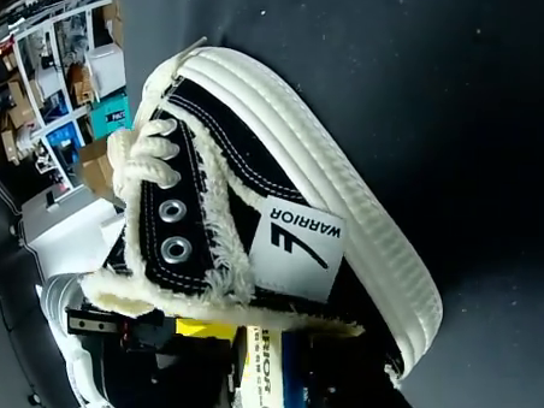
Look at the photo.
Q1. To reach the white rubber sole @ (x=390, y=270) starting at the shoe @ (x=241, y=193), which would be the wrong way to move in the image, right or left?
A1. left

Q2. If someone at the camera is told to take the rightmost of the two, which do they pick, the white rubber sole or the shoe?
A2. the white rubber sole

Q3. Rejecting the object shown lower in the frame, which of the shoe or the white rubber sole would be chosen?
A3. the shoe

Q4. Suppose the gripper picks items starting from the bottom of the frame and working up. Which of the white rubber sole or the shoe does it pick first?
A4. the white rubber sole

